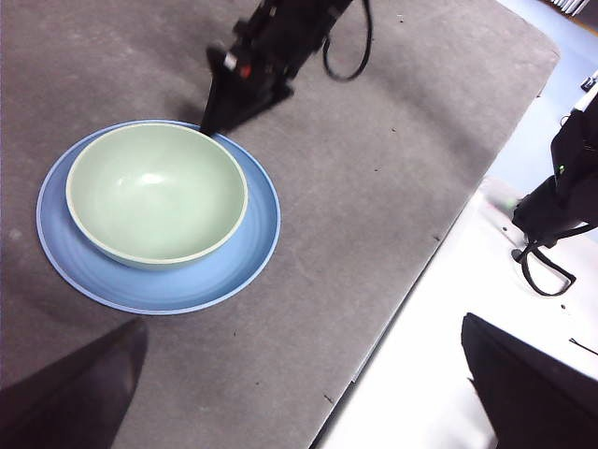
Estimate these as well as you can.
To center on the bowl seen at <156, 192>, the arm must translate left.
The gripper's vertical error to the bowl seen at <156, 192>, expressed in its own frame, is 40 millimetres down.
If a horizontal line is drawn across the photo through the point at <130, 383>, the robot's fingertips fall above it.
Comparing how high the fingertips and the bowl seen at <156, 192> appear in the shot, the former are lower.
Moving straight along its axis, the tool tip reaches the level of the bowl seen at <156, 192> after 281 millimetres.
